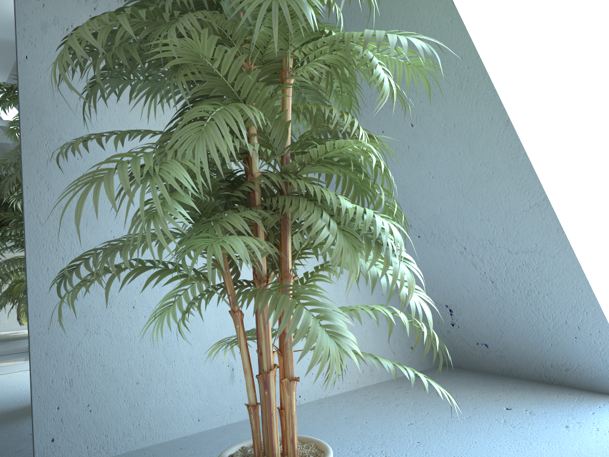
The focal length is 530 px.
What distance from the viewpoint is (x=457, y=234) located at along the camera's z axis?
2396 mm

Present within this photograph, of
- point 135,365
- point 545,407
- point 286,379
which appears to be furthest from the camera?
point 545,407

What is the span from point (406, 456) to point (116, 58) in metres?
1.58

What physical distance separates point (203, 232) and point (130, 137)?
36 cm

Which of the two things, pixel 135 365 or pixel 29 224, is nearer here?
pixel 29 224

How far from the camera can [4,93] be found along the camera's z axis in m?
1.94

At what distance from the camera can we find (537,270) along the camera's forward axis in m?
2.22

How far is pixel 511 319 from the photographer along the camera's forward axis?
2537mm

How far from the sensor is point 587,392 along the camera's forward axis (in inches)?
97.6

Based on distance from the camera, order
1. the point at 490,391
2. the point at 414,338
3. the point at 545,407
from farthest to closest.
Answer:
the point at 414,338 > the point at 490,391 > the point at 545,407

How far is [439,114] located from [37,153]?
1.53 m

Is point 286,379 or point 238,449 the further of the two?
point 238,449

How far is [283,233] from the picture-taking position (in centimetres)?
127

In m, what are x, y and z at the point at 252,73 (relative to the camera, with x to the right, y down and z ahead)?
(-0.11, -0.34, 1.14)

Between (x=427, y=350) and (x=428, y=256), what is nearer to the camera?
(x=427, y=350)

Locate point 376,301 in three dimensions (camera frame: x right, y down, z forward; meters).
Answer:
(0.40, 0.41, 2.93)

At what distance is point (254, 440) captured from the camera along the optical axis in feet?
4.17

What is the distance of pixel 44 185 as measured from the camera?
6.51 ft

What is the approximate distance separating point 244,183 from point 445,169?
121 centimetres

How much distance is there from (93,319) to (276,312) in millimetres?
1270

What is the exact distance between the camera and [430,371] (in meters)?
3.07

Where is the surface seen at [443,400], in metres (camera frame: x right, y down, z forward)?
(0.66, 0.81, 2.49)

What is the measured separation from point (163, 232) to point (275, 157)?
315mm
